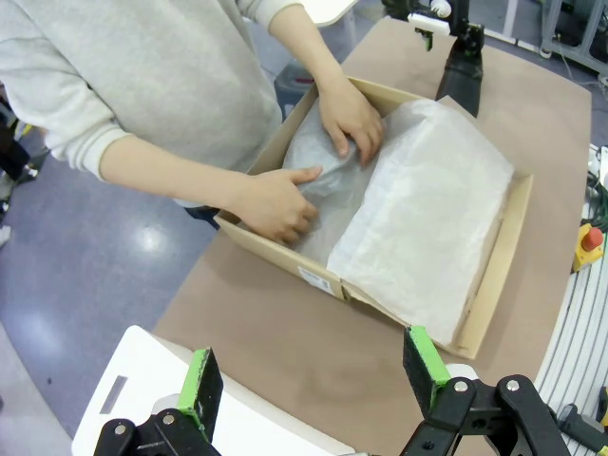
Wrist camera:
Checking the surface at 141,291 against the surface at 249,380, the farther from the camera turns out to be the surface at 141,291.
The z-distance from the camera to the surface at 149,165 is 46 centimeters.
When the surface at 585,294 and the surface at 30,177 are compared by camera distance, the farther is the surface at 30,177.
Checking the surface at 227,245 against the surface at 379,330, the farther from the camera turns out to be the surface at 227,245.
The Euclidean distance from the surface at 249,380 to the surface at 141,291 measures 144 centimeters.
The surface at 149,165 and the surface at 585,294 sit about 84 centimeters from each other.
